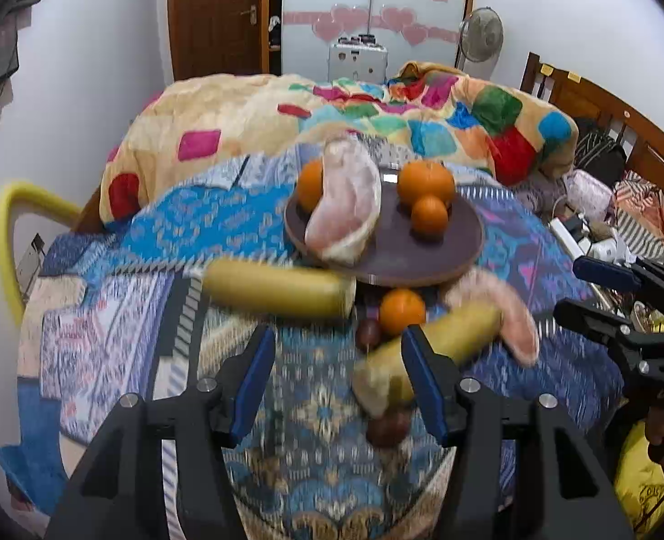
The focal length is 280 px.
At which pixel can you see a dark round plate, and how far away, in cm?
[452, 258], 22.9 cm

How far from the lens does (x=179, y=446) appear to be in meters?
0.050

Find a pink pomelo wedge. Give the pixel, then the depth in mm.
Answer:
(345, 203), 215 mm

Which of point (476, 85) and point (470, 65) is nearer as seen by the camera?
point (476, 85)

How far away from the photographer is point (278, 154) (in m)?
0.483

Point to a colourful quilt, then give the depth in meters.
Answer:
(384,117), 0.590 meters

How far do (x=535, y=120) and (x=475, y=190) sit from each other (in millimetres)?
435

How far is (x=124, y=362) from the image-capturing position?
0.546 feet

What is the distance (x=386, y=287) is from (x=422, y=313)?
0.049 m

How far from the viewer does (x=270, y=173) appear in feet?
1.506

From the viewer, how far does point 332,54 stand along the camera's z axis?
1319 mm

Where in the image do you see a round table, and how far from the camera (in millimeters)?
[111,331], 184 millimeters

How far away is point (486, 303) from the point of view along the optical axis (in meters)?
0.176

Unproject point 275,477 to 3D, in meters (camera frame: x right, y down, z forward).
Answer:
(-0.033, 0.120, 0.126)

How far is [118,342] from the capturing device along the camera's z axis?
17.7cm

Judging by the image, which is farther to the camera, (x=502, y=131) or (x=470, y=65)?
(x=470, y=65)

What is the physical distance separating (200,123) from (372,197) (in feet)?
1.693

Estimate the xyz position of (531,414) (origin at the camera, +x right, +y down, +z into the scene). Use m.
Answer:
(0.058, 0.043, 0.058)

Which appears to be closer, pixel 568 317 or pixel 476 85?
pixel 568 317

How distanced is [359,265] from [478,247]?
111 millimetres

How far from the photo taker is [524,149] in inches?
20.24
